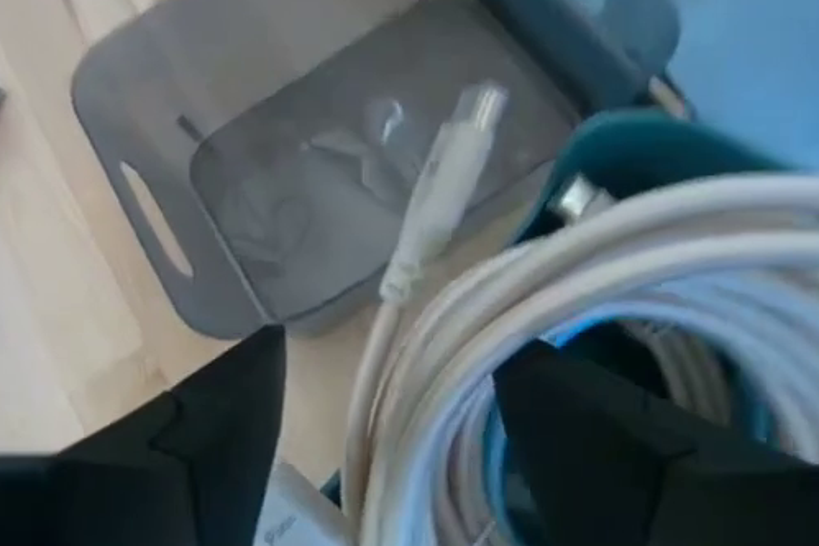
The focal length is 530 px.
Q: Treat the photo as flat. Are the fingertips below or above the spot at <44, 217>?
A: Below
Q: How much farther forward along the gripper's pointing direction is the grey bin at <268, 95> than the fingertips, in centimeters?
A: 20
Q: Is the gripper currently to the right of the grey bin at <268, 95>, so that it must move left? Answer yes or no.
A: Yes
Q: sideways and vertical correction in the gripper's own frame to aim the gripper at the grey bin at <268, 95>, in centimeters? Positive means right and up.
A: (-5, 4)
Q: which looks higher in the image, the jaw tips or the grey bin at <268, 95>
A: The grey bin at <268, 95>
